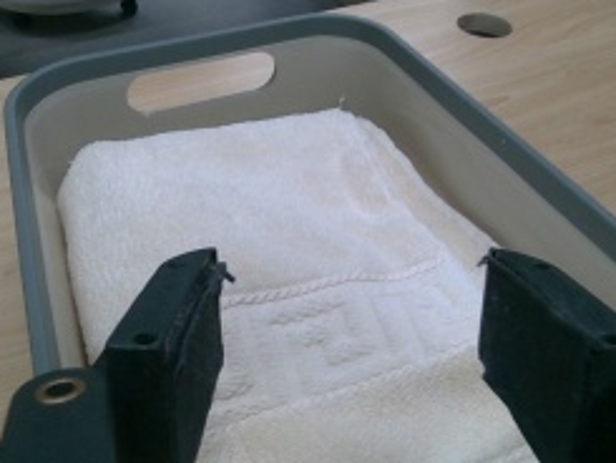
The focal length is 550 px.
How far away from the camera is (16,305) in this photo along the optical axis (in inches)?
10.67

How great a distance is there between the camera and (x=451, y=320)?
200mm

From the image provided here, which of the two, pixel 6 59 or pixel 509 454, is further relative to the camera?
pixel 6 59

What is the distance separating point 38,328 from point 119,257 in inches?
2.21

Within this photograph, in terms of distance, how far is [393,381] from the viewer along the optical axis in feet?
0.593

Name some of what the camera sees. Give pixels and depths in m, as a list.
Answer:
- towel (302, 247): 0.223 m

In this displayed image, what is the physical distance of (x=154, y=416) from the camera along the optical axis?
0.229ft

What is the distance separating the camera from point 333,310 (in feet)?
0.658

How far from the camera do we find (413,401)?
0.178m

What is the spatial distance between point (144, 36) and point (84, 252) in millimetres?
1607

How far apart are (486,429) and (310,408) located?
0.190 feet

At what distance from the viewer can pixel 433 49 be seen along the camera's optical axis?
470 millimetres

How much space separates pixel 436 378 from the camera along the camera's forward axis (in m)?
0.183

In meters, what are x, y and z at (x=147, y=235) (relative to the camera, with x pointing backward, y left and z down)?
(-0.218, 0.065, 0.002)

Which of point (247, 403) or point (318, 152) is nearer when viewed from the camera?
point (247, 403)

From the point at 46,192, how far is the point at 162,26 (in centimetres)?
161.7

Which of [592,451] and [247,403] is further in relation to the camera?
[247,403]

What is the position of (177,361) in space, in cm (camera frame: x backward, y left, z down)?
(-7.2, 1.8, 1.7)
